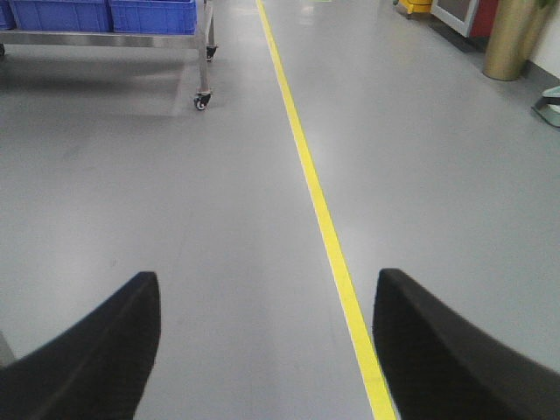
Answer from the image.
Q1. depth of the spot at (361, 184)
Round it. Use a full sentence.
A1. The depth of the spot at (361, 184) is 188 cm.

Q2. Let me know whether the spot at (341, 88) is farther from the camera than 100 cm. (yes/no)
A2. Yes.

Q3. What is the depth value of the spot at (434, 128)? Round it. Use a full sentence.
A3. The camera is separated from the spot at (434, 128) by 234 cm.

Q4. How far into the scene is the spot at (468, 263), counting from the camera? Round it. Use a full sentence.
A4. Along the camera's viewing axis, the spot at (468, 263) is 154 cm out.

